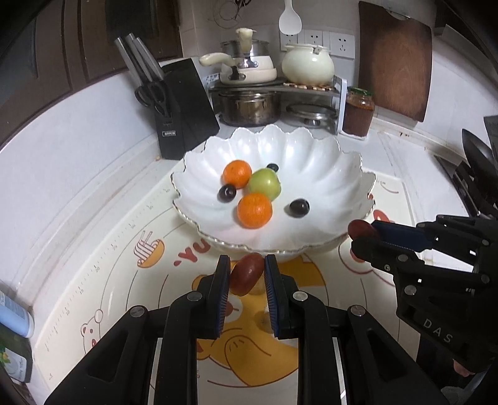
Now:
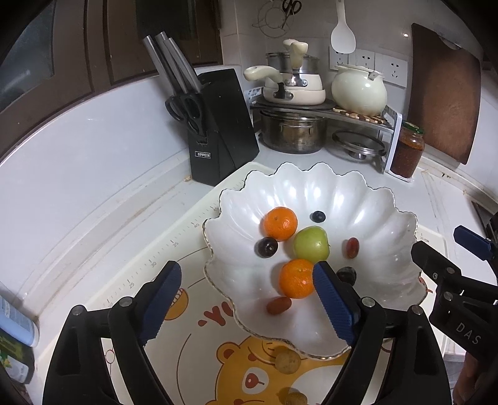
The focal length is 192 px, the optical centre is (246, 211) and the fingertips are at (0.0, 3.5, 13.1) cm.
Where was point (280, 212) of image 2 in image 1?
[235, 164]
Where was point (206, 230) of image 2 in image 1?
[174, 179]
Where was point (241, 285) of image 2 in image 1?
[206, 220]
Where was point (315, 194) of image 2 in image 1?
[267, 149]
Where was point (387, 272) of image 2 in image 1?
[339, 201]
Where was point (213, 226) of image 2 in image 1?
[180, 177]
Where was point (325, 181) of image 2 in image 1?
[275, 138]
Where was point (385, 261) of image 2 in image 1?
[337, 194]
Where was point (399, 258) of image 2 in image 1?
[350, 189]
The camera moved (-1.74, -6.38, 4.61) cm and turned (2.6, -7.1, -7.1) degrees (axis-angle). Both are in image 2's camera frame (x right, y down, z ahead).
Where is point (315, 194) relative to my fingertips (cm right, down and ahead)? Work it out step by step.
Same point in image 1: (267, 149)
Lens distortion: small
Corrected for the turn = (267, 149) rotated by (-2.6, 7.1, 7.1) degrees = (298, 162)
Shift in y = 162 − 194 = -32 px
Pixels from centre = 162 − 211 = -49 px
Depth = (focal length × move down − pixels from centre × move ahead) ÷ shift = (192 × (-6.38) − (-49) × 4.61) ÷ (-32) = (-1224.96 − (-225.89)) ÷ (-32) = -999.07 ÷ (-32) = 31.2 cm
Right of the camera ≈ 11.7 cm
Down from the camera ≈ -3.0 cm
Offset = (right, down, depth) − fingertips = (11.7, -3.0, 31.2) − (0.0, 3.5, 13.1) = (11.7, -6.5, 18.1) cm
Would the fingertips close on that exact spot? no
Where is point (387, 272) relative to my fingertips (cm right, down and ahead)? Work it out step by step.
Same point in image 1: (339, 201)
Lens distortion: too large to triangulate
Depth ≈ 19.7 cm
Right of the camera ≈ 18.9 cm
Down from the camera ≈ 8.2 cm
Offset = (right, down, depth) − fingertips = (18.9, 8.2, 19.7) − (0.0, 3.5, 13.1) = (18.9, 4.7, 6.6) cm
Would the fingertips close on that exact spot? no
